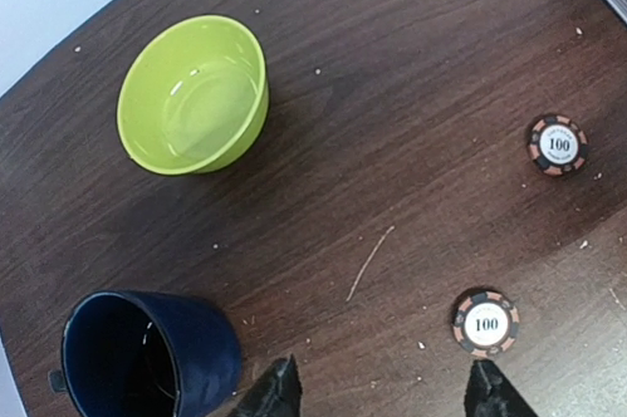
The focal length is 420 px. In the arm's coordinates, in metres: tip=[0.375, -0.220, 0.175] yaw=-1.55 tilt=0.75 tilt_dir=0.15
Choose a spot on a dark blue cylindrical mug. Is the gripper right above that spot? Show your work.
Dark blue cylindrical mug: pixel (210, 353)
Going straight down, the gripper lands at: (412, 331)
Offset right in the image: about -0.110 m
Offset up in the image: about -0.017 m
Image right, in the arm's axes = (cos(yaw), sin(yaw)) = (cos(-1.55), sin(-1.55)) = (0.021, -1.000)
Image up, in the arm's axes = (-sin(yaw), cos(yaw)) = (1.000, 0.021)
Move = offset right * image right + offset up * image up = -0.110 * (0.021, -1.000) + (-0.017) * (1.000, 0.021) = (-0.019, 0.110) m
Goal = tip + move = (0.375, -0.220) + (-0.019, 0.110) = (0.356, -0.110) m
Length of the move = sqrt((-0.019)^2 + 0.110^2) = 0.112 m
Lined up (within 0.02 m)? 0.112 >= 0.02, so no
